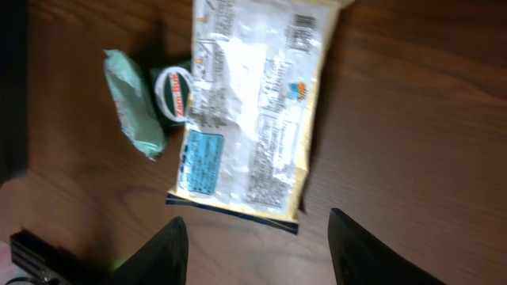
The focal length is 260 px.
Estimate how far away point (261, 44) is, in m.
0.19
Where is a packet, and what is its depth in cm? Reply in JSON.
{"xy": [261, 38], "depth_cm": 19.3}
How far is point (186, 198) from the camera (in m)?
0.25
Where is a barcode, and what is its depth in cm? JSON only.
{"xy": [303, 22], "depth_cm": 18.4}
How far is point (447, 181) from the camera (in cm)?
20.6
